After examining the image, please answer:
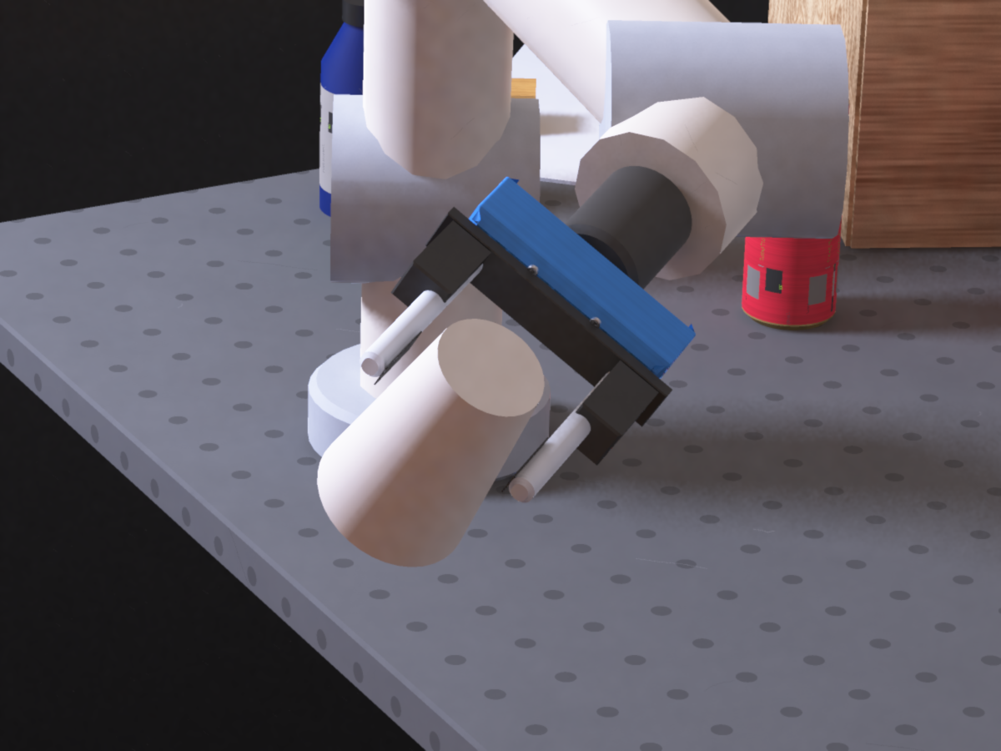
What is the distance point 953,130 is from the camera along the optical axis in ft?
7.581

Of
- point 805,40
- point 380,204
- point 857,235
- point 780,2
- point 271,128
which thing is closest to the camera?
point 805,40

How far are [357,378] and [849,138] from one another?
40.8cm

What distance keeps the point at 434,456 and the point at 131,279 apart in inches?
28.69

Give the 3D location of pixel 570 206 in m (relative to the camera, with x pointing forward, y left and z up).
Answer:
(2.390, -0.042, 0.102)

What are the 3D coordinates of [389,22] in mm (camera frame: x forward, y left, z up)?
(1927, 54, 172)

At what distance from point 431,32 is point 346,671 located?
0.312 m

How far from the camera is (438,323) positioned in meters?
2.006

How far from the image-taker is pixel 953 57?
2292 millimetres

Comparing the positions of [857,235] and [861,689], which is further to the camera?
[857,235]

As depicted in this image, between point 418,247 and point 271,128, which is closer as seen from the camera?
point 418,247

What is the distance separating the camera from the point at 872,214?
2.327 m

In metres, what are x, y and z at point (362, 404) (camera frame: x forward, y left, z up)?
(2.028, 0.071, -0.015)

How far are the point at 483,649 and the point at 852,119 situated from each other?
57.1cm

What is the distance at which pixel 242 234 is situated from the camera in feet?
7.651

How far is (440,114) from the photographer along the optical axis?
6.388ft

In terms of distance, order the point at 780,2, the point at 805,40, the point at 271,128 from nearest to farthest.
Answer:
the point at 805,40, the point at 780,2, the point at 271,128

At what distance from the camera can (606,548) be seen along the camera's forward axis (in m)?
1.962

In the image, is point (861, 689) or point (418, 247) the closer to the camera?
point (861, 689)

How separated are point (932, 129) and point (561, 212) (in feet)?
0.758

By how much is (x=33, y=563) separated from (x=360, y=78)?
2.170 feet

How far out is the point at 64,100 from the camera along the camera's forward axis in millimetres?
2719

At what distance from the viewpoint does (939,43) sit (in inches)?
90.08
